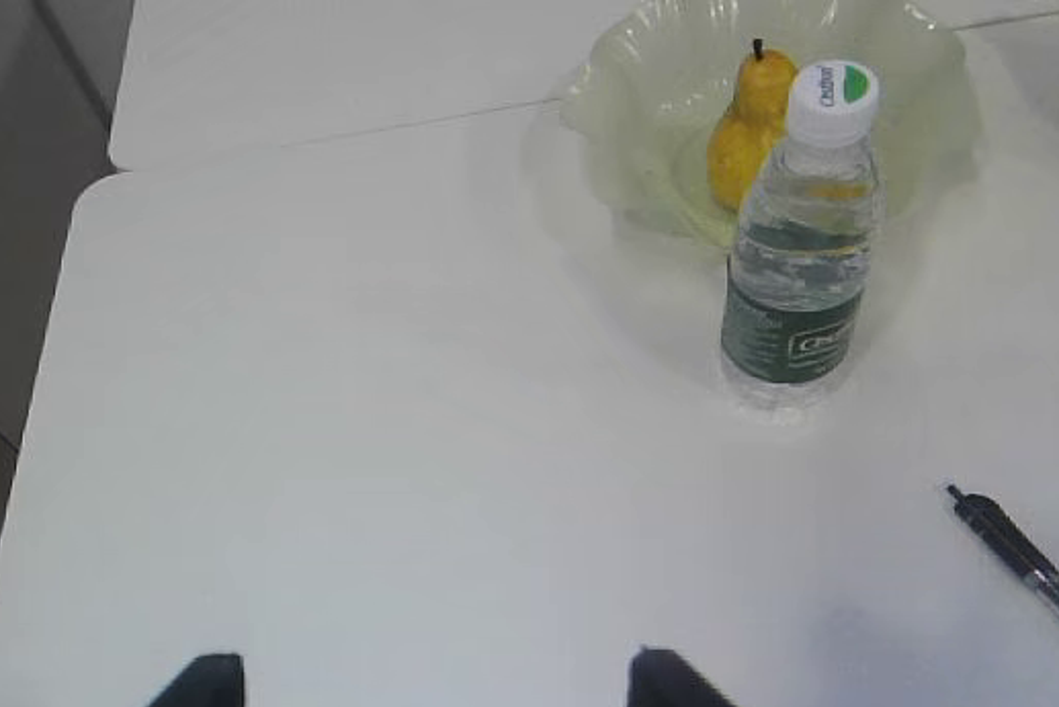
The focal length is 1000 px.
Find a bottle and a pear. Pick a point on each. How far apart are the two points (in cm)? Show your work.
Bottle: at (814, 205), depth ≈ 40.8 cm
Pear: at (750, 123), depth ≈ 54.0 cm
Difference across the image ≈ 7.9 cm
Depth difference = 54.0 - 40.8 = 13.2 cm
Straight-line distance = √(difference across the image² + depth difference²) = √(7.9² + 13.2²) = 15.4 cm
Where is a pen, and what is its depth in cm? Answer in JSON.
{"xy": [988, 521], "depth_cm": 45.4}
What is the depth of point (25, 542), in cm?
56.2
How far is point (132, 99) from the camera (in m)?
0.761
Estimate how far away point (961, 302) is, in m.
0.527
